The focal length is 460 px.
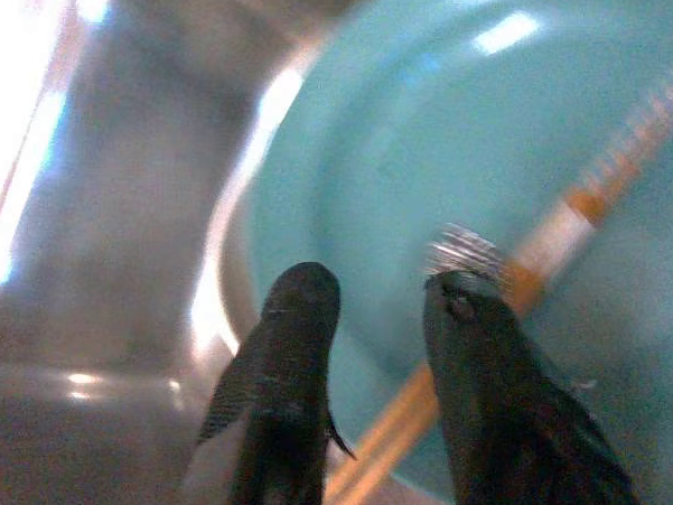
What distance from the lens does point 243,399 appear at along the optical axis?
0.062m

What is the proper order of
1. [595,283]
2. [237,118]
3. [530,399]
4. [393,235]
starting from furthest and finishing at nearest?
[237,118] > [393,235] > [595,283] > [530,399]

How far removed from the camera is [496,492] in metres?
0.065

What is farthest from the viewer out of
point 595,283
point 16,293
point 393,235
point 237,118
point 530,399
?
point 237,118

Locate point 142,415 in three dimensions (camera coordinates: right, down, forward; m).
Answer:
(-0.121, 0.102, 0.282)

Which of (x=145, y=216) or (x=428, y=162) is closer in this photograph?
(x=428, y=162)

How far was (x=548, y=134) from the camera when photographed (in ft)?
0.522

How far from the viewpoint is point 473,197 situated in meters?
0.168

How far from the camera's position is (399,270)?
17.4 centimetres

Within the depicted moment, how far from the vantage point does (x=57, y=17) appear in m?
0.298

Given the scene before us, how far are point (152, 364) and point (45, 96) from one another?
0.179 metres

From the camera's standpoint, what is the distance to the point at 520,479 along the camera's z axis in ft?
0.206

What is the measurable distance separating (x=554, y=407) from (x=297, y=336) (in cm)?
3.9

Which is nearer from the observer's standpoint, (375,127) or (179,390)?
(375,127)

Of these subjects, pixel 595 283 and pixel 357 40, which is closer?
pixel 595 283

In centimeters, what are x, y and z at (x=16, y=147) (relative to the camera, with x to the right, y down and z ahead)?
(-20.9, -6.9, 29.3)

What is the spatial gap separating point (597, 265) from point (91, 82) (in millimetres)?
287

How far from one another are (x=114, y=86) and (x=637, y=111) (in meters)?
0.277

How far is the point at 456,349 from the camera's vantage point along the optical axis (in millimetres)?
78

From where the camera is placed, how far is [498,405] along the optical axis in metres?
0.063

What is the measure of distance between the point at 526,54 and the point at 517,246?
3.26 inches

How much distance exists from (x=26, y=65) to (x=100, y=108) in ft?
0.242

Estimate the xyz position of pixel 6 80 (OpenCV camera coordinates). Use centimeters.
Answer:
(-22.3, -11.7, 30.3)
